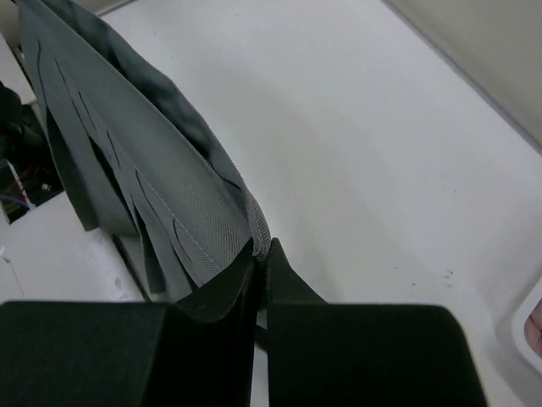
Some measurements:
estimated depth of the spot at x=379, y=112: 24.7 inches.
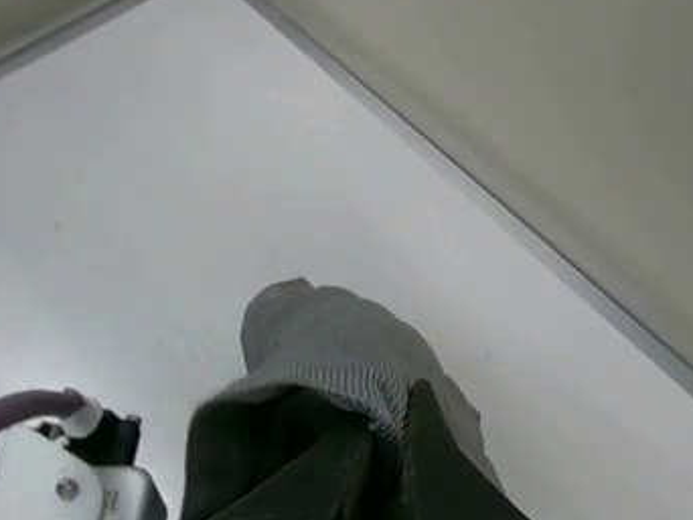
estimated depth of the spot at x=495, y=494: 3.5 inches.
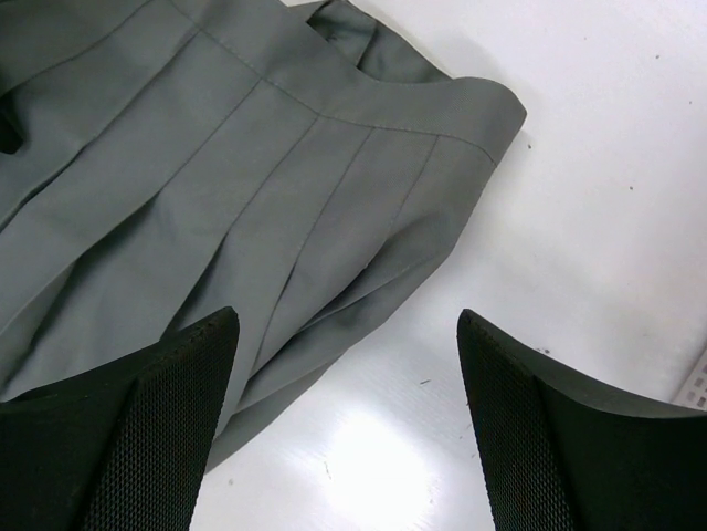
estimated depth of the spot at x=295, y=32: 9.8 inches.
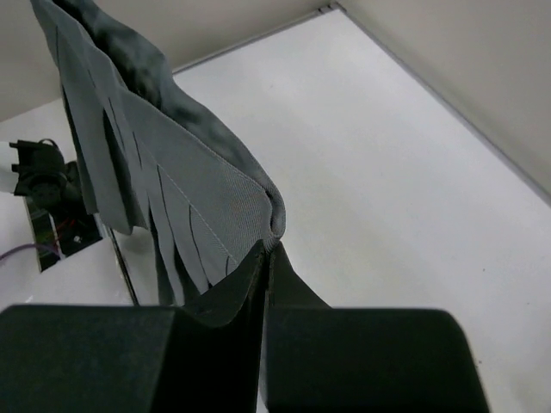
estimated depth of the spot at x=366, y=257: 22.3 inches.
